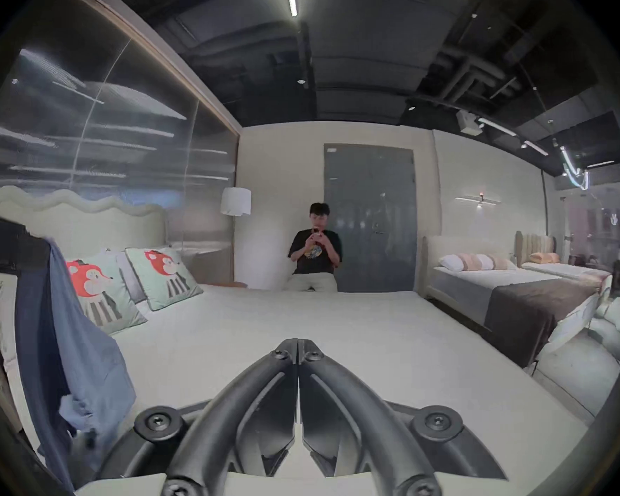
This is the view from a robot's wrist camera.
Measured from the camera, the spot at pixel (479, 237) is 2.66 metres away.
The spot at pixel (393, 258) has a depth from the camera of 2.87 metres.
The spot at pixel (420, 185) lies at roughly 2.76 metres from the camera.
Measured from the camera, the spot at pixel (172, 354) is 0.48 metres away.
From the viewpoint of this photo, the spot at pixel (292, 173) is 2.91 metres away.
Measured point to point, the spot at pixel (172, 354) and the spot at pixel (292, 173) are 2.85 metres apart.
